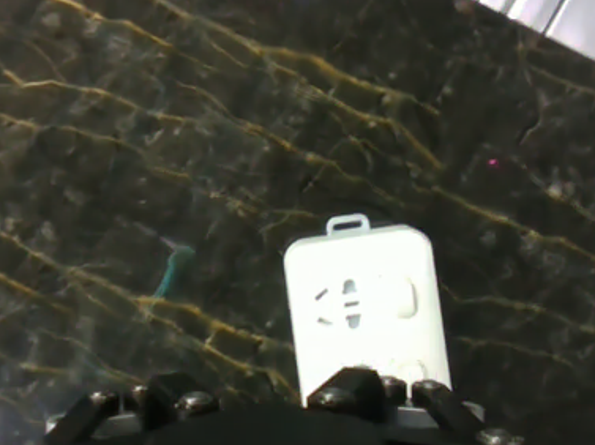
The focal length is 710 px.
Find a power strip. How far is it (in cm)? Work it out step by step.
Position in the image: (360, 270)
Edges: (290, 316), (437, 296)
Span in the image = sqrt((437 - 290)**2 + (316 - 296)**2) = 148 px
Real span ~ 7.3 cm
Distance = focal length * real span / span in the image = 710 * 7.3 / 148 = 35.0 cm
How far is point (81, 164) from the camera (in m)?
0.375
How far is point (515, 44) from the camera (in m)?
0.382
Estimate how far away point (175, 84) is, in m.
0.376
